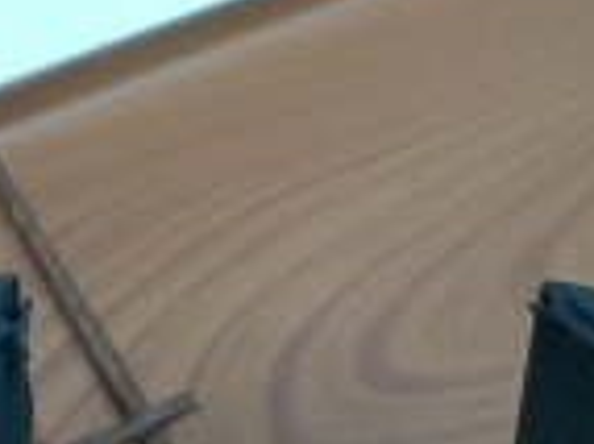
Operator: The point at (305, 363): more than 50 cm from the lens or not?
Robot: no
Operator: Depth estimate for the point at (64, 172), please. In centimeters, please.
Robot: about 23.7 cm
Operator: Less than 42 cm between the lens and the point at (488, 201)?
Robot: yes
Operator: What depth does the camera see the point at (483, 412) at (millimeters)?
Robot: about 207 mm
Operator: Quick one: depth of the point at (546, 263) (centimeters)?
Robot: about 23.7 cm
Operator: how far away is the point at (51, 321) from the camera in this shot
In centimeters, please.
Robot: about 20.9 cm
